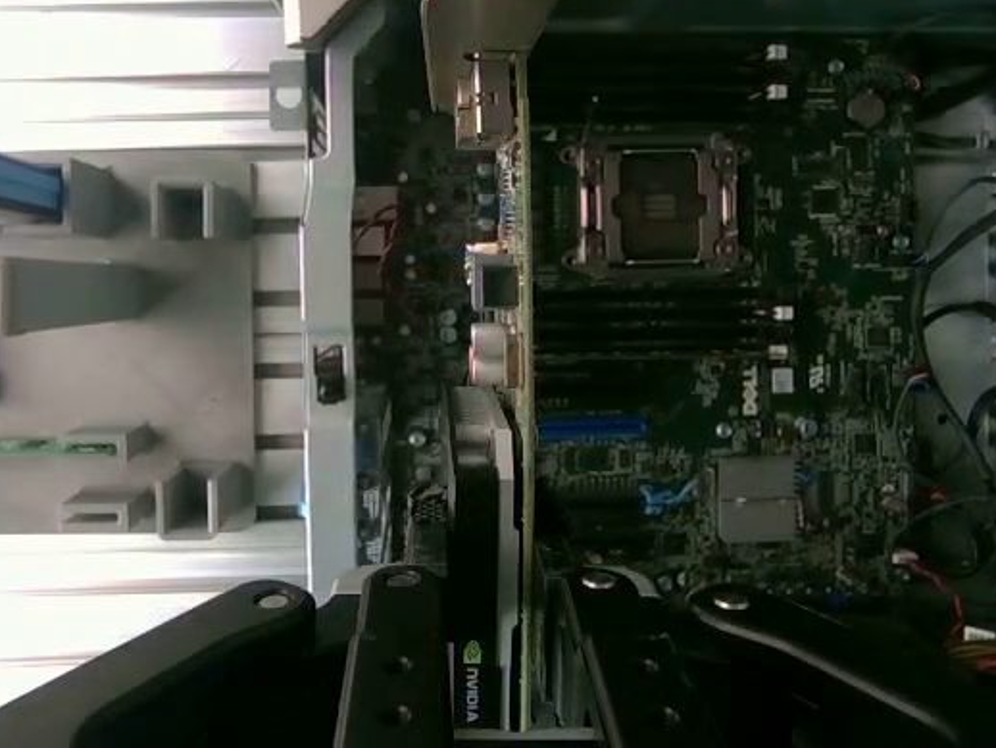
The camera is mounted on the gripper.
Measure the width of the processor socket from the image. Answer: 8.3 cm
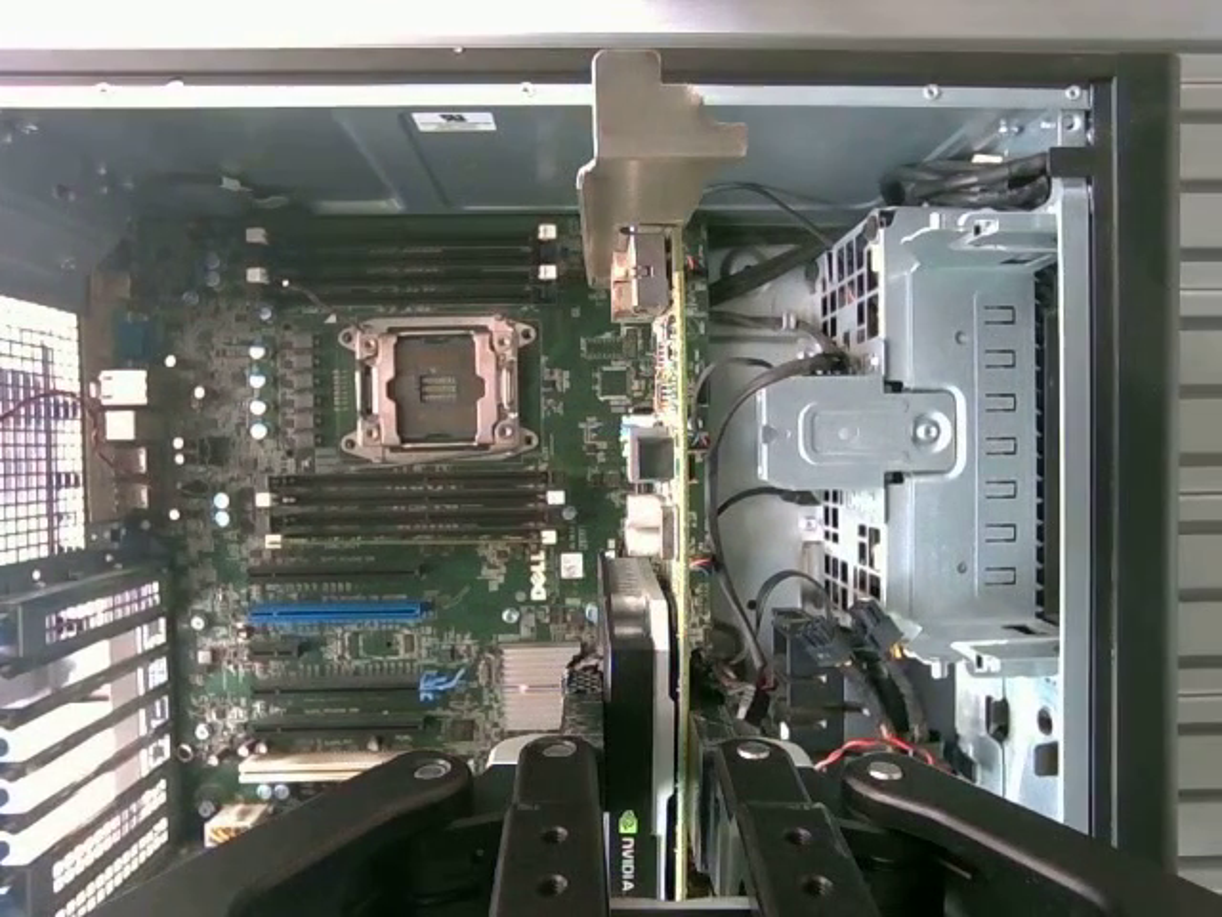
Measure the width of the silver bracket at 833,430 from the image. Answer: 4.8 cm
